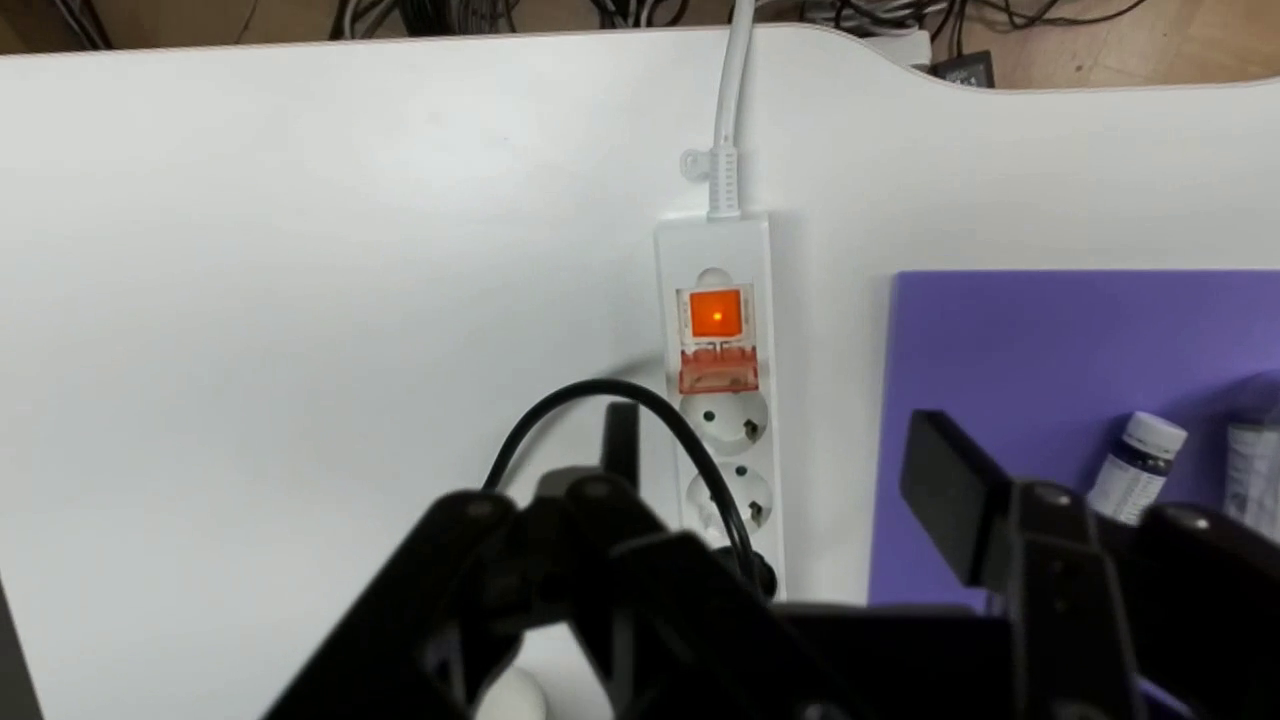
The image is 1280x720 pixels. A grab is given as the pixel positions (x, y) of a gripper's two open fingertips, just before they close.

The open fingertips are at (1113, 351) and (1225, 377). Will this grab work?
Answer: No

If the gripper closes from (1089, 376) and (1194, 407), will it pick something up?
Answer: No

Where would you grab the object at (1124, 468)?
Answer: [[1077, 526], [1174, 380]]

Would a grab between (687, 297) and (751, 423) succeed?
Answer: No

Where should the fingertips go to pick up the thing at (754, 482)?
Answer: [[638, 331], [806, 411]]

